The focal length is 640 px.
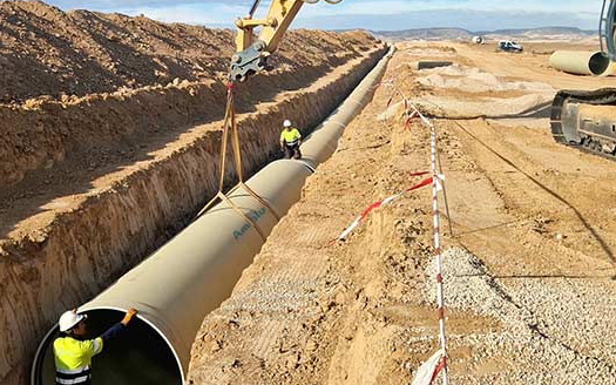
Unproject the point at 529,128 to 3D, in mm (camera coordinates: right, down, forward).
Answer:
(4887, -1420, 14303)

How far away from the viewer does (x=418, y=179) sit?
32.2 ft

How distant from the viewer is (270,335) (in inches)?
260

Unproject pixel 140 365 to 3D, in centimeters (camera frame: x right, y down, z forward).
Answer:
(-214, 220, 815)

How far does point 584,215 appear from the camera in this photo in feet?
25.8

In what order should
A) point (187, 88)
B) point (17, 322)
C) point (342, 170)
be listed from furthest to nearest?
point (187, 88)
point (342, 170)
point (17, 322)

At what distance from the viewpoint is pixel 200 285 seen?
763 centimetres

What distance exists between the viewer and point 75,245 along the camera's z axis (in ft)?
27.9

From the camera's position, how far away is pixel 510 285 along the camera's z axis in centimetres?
589

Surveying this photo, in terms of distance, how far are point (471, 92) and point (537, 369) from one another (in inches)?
755

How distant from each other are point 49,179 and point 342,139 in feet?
28.5

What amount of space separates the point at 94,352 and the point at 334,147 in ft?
37.7

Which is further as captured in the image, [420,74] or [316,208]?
[420,74]

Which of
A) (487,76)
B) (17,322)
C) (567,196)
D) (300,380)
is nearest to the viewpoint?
(300,380)

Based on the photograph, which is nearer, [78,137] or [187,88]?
[78,137]

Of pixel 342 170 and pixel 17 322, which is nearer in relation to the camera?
pixel 17 322

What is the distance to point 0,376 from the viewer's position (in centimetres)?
662

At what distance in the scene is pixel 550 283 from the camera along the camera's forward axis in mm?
5910

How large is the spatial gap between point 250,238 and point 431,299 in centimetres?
421

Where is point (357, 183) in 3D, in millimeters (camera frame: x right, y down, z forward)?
(886, -164, 11627)

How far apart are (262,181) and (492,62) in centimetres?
3098

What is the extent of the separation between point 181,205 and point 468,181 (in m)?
5.35

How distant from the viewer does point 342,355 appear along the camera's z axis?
19.0ft
